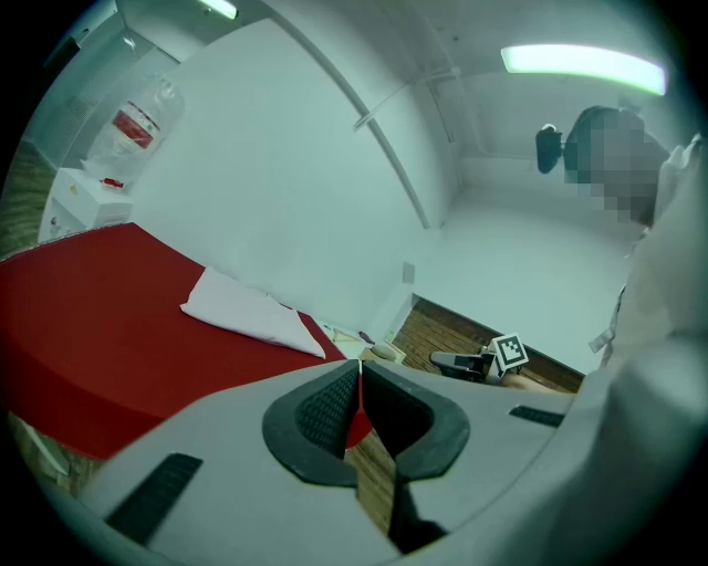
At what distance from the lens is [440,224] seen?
5.760 feet

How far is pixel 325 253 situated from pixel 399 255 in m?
0.792

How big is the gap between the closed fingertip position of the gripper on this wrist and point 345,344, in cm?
99.3

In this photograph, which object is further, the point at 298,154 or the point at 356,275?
the point at 356,275

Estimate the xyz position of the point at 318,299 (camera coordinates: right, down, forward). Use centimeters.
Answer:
(-28.0, 12.9, 113.3)

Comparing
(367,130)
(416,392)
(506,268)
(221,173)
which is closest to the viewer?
(416,392)

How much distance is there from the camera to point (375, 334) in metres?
1.548

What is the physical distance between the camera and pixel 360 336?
56.10 inches

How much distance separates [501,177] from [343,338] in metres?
2.182

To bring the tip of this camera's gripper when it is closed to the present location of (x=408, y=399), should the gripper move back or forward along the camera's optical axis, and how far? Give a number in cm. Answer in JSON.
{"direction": "back", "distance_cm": 4.4}

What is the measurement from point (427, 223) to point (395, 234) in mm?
460

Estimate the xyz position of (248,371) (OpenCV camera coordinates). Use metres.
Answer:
(-0.281, 0.235, 0.350)

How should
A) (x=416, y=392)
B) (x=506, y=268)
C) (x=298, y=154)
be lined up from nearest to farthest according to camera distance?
(x=416, y=392) → (x=298, y=154) → (x=506, y=268)

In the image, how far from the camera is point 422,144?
122.4cm

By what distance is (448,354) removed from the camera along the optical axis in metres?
0.305

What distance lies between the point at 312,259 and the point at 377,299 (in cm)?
77.3

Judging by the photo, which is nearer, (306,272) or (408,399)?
(408,399)

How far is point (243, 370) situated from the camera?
34.4cm

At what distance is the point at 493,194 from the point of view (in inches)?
57.98

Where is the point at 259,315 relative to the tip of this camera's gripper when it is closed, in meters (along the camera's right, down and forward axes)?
(-0.411, 0.090, 0.506)

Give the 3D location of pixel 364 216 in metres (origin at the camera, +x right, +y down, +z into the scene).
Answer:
(0.044, -0.470, 1.172)

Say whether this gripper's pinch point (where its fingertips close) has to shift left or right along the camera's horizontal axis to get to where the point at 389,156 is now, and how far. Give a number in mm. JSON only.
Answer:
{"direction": "right", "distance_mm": 240}

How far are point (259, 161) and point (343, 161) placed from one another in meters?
0.513

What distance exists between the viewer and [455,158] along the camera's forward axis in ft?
4.831

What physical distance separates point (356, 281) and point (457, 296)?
960 millimetres

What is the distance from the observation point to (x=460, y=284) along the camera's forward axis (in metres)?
1.464

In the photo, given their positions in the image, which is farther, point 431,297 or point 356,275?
point 431,297
